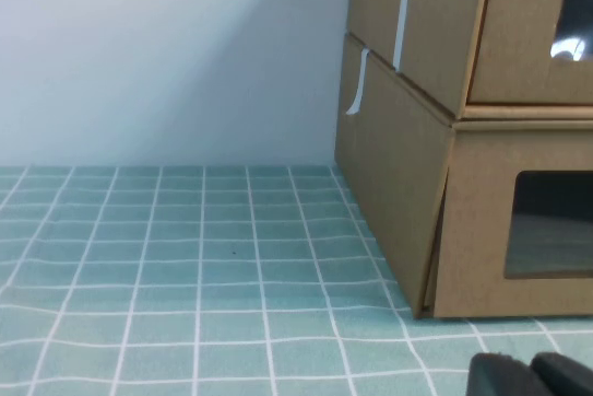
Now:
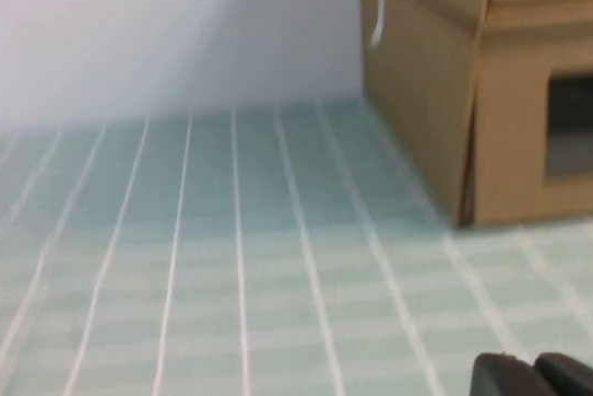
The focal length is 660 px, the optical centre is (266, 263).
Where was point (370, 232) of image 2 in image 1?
[330, 314]
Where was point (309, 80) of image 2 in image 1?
[282, 148]
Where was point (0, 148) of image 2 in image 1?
out of view
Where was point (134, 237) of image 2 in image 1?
[92, 293]
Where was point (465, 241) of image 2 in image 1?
[422, 332]
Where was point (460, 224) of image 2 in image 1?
[418, 316]
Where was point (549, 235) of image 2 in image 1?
[502, 336]
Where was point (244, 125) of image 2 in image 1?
[214, 185]
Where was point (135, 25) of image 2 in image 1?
[117, 75]
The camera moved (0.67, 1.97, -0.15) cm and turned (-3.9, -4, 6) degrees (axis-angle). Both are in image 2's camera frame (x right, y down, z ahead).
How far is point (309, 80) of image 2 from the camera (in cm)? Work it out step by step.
Match in image 1: (282, 148)
Lens distortion: small
Without the rotation = (282, 148) rotated by (3.9, 4, -6) degrees = (314, 97)
Parallax in y = 97 - 80 = 17 px
Pixels from centre = 97 - 263 = -166 px
Depth = (focal length * move down - pixels from centre * move ahead) / parallax = (660 * 1.97 - (-166) * (-0.15)) / 17 = (1300.2 - 24.9) / 17 = 1275.3 / 17 = 75.0 cm
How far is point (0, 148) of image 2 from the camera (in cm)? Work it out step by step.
Match in image 1: out of view, so can't triangulate
Depth ~ 71.6 cm
